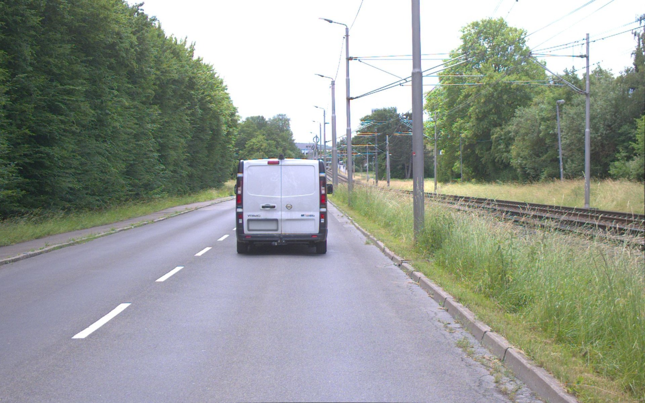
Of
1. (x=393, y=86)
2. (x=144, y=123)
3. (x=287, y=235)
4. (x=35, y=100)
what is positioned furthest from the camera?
(x=144, y=123)

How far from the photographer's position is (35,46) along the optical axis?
3754 centimetres

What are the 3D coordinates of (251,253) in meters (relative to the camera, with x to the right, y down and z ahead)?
(-1.35, 1.10, 22.74)

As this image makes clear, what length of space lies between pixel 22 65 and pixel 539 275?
28865mm

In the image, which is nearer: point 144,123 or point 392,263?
point 392,263

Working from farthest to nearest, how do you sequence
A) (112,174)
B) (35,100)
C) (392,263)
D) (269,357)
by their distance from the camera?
(112,174) → (35,100) → (392,263) → (269,357)

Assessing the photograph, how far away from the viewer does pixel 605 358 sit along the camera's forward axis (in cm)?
924

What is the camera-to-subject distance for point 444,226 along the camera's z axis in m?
21.0

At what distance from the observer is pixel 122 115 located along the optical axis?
2237 inches

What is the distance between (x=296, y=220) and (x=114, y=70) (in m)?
30.5

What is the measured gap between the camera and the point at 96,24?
45342 mm

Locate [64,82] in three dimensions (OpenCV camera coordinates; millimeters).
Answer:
(-9620, -4276, 43224)

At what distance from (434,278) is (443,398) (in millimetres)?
8493

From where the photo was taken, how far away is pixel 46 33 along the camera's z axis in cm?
4029

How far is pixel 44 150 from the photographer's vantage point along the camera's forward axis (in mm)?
40777

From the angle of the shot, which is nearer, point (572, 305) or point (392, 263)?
point (572, 305)

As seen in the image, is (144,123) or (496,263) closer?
(496,263)

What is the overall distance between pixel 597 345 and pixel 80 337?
4.68 meters

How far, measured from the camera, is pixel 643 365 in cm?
828

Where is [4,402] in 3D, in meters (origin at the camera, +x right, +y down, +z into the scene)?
(-2.10, 1.35, 7.66)

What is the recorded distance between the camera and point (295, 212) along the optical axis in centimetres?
2219

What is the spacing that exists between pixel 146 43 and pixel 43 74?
22757 millimetres

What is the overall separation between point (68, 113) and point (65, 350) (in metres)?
33.8
